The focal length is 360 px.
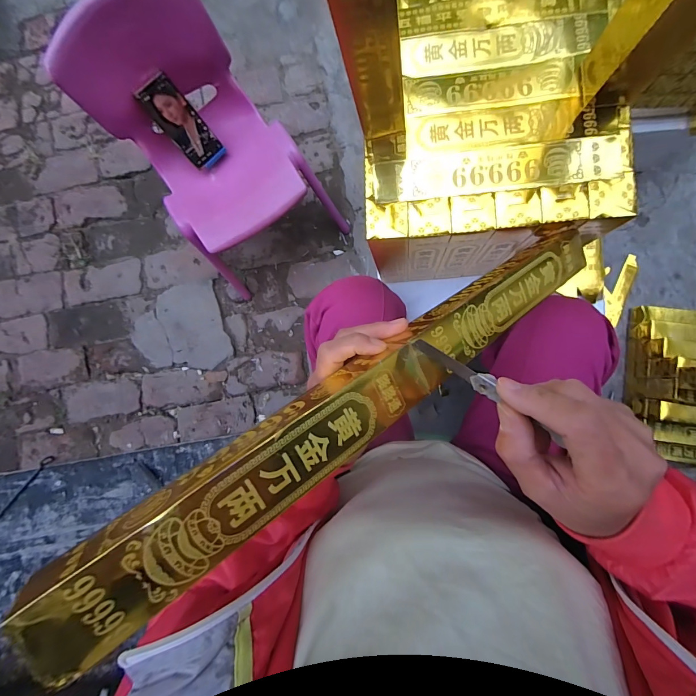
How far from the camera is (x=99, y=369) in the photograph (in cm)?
106.2

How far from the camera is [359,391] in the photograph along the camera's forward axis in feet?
0.76

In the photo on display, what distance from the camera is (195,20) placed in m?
0.59

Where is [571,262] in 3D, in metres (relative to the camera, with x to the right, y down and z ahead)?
(0.214, -0.082, 0.330)

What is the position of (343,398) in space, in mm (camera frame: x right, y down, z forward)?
(-3, 31, 224)

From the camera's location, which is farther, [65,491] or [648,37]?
[65,491]

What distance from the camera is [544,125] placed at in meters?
0.32

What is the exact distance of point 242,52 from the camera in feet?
3.26

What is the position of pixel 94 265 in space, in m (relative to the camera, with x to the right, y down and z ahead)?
(-0.742, -0.245, 1.064)

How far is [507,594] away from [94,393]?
117.3 cm

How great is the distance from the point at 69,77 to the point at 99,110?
6.3 cm

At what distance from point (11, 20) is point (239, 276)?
1055mm

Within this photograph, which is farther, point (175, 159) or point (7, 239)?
point (7, 239)

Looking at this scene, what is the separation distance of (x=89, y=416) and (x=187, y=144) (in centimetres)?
81.2

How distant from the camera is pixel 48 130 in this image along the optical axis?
3.493 feet

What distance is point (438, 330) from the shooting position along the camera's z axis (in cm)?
25.9

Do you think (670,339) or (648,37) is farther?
(670,339)

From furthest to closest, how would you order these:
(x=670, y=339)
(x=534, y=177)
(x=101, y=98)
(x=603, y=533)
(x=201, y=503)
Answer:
(x=670, y=339) > (x=101, y=98) > (x=534, y=177) > (x=603, y=533) > (x=201, y=503)

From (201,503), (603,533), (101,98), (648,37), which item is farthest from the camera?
(101,98)

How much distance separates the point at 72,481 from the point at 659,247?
1.62 meters

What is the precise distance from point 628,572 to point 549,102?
395mm

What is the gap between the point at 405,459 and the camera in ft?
1.55

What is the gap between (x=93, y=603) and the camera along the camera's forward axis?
0.546ft
